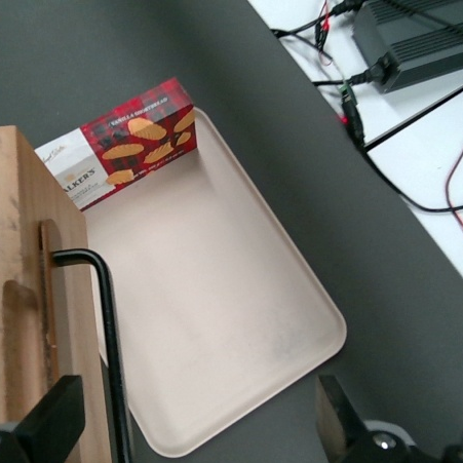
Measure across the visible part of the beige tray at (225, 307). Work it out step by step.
True size: about 31.9 cm
Edges: (118, 190), (261, 402)
Apparent size = sqrt((261 - 118)^2 + (402 - 190)^2) = 256 px
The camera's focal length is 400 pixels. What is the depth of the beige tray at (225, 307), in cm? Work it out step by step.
Depth = focal length * true size / apparent size = 400 * 31.9 / 256 = 49.8 cm
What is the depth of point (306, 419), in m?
0.46
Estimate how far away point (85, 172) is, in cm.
44.4
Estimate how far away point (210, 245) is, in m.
0.51
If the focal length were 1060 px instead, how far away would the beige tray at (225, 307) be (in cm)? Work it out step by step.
Depth = focal length * true size / apparent size = 1060 * 31.9 / 256 = 132.1 cm
